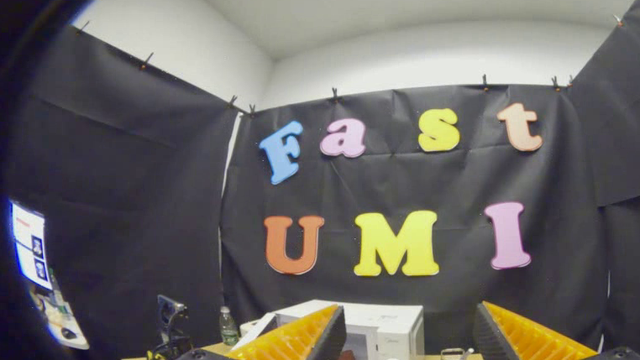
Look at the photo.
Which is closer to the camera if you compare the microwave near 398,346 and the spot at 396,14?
the microwave near 398,346
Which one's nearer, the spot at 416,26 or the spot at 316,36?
the spot at 416,26
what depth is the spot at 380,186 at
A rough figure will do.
114cm
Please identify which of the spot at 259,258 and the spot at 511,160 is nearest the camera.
the spot at 511,160
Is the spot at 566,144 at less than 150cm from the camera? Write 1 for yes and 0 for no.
1
